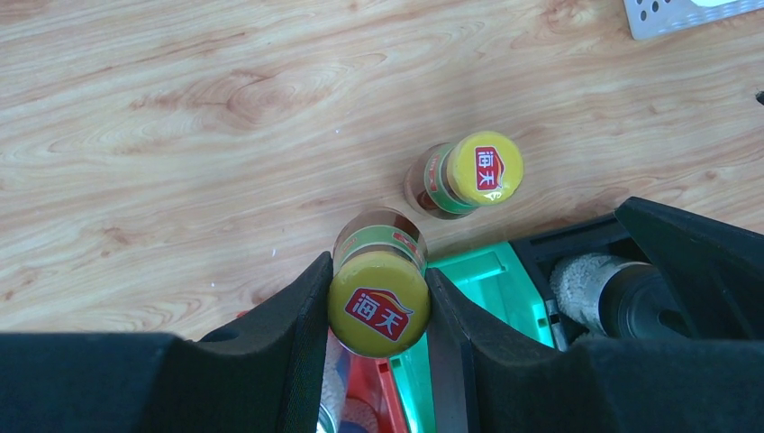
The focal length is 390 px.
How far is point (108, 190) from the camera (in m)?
0.353
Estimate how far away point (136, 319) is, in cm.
35.8
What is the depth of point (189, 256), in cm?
35.7
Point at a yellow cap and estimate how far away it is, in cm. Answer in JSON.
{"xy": [484, 169], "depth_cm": 16.9}
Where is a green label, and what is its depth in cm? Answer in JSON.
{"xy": [375, 234], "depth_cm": 14.6}
